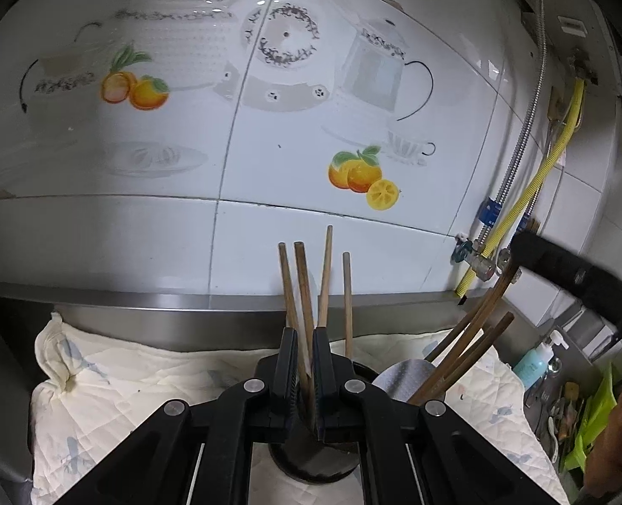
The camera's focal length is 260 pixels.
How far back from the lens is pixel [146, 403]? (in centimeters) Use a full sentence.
The distance from the camera to pixel [146, 403] is 22 centimeters.
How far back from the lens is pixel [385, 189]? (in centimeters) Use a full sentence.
The distance from the camera to pixel [385, 189] is 29 centimeters.
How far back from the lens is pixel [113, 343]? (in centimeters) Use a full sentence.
The distance from the camera to pixel [113, 343] is 22 centimeters.
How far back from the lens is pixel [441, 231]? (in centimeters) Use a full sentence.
The distance from the camera to pixel [441, 231] is 36 centimeters.
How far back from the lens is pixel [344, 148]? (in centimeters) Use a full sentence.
The distance from the camera to pixel [344, 148] is 24 centimeters.
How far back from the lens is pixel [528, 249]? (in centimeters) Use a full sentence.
The distance from the camera to pixel [528, 249] is 9 centimeters.
